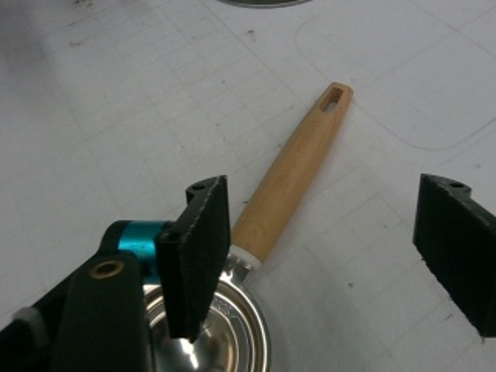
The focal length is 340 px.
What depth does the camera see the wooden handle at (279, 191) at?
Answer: Around 6 inches.
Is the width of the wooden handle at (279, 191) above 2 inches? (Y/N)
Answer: N.
